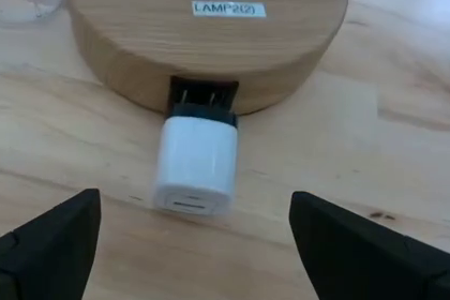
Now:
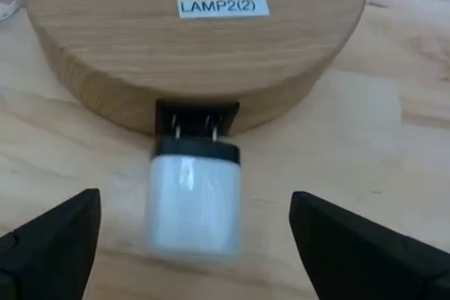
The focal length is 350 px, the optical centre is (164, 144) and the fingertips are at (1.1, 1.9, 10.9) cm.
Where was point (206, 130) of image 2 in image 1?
[211, 103]
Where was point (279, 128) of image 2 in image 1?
[274, 114]
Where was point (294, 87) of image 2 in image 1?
[286, 75]
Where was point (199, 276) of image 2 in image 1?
[201, 228]
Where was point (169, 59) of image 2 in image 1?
[183, 45]
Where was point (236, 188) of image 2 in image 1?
[233, 146]
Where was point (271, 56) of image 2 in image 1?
[267, 47]
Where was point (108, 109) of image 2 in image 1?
[129, 88]
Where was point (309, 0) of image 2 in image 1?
[299, 7]
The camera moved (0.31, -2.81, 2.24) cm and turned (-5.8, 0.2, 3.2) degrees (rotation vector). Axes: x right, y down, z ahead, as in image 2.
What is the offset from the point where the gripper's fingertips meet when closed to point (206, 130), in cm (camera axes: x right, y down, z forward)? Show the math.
Same point in image 1: (211, 103)
Lens distortion: small
Without the rotation = (211, 103) rotated by (5.8, -0.2, -3.2) degrees = (207, 64)
Shift in y = 64 - 130 = -66 px
Pixels from centre = 64 - 144 = -80 px
Depth = (focal length · move down - pixels from centre · move ahead) / shift = (350 · (-2.81) - (-80) · 2.24) / (-66) = (-983.5 - (-179.2)) / (-66) = -804.3 / (-66) = 12.2 cm
Right of the camera = (x - centre x) · depth / focal length = (206 - 164) · 12.2 / 350 = 1.5 cm
Down from the camera = (y - centre y) · depth / focal length = (130 - 144) · 12.2 / 350 = -0.5 cm
From the fingertips = (right, down, depth) - fingertips = (1.5, -0.5, 12.2) - (1.1, 1.9, 10.9) = (0.4, -2.4, 1.3) cm
Would the fingertips close on that exact spot? no
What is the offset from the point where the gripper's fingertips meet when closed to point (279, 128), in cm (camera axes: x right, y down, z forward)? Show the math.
Same point in image 1: (274, 114)
Lens distortion: small
Without the rotation = (274, 114) rotated by (5.8, -0.2, -3.2) degrees = (271, 72)
Shift in y = 72 - 128 = -56 px
Pixels from centre = 72 - 144 = -72 px
Depth = (focal length · move down - pixels from centre · move ahead) / shift = (350 · (-2.81) - (-72) · 2.24) / (-56) = (-983.5 - (-161.28)) / (-56) = -822.22 / (-56) = 14.7 cm
Right of the camera = (x - centre x) · depth / focal length = (279 - 164) · 14.7 / 350 = 4.8 cm
Down from the camera = (y - centre y) · depth / focal length = (128 - 144) · 14.7 / 350 = -0.7 cm
From the fingertips = (right, down, depth) - fingertips = (4.8, -0.7, 14.7) - (1.1, 1.9, 10.9) = (3.7, -2.6, 3.8) cm
Would the fingertips close on that exact spot? no
